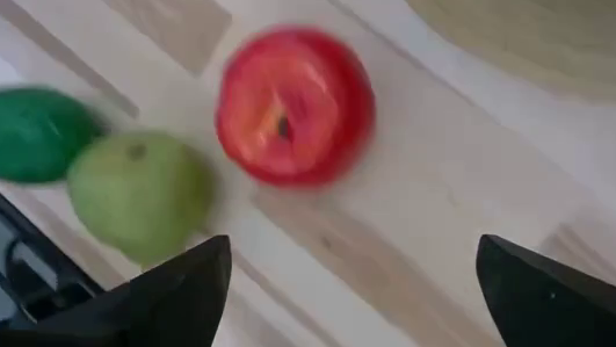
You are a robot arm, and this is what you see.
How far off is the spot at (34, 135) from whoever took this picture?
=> About 239 millimetres.
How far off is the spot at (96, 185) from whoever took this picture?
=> About 206 millimetres.
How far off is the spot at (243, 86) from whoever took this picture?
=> About 173 millimetres.
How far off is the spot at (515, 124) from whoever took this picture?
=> About 198 millimetres.
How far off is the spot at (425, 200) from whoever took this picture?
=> About 218 millimetres.
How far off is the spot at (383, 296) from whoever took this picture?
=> About 233 millimetres.
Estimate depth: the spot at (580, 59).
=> About 184 millimetres.
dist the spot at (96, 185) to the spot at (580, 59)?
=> About 260 millimetres.
